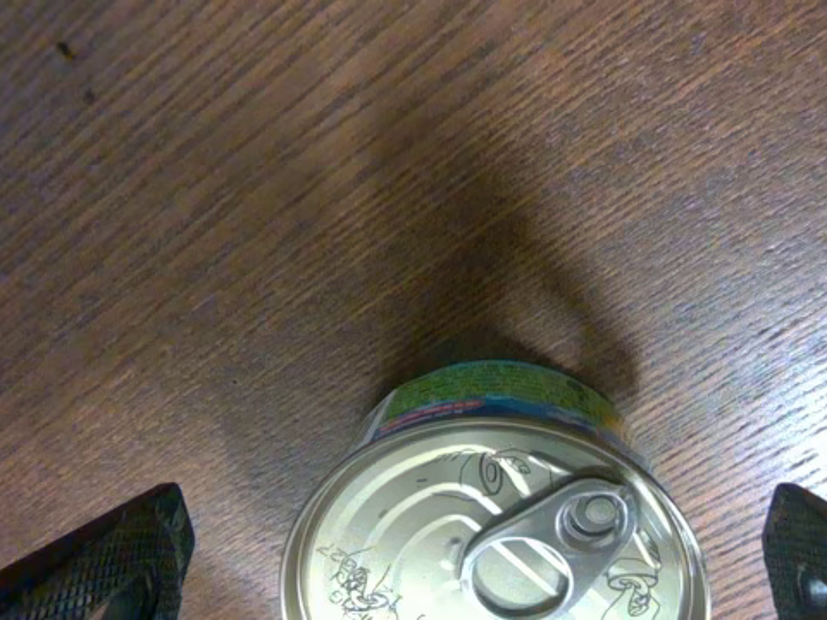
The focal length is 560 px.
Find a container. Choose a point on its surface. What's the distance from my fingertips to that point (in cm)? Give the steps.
Where the fingertips would meet: at (479, 513), depth ≈ 9.5 cm
Container: at (488, 515), depth ≈ 9.5 cm
Forward = object depth - fingertip depth = 9.5 - 9.5 = 0.0 cm
Right of the fingertips ≈ 0.1 cm
Down from the fingertips ≈ 0.0 cm
Total distance = √(forward² + right² + down²) = √(0.0² + 0.1² + 0.0²) = 0.1 cm
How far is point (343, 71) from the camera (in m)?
0.110
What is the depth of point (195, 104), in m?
0.113
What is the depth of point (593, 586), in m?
0.097
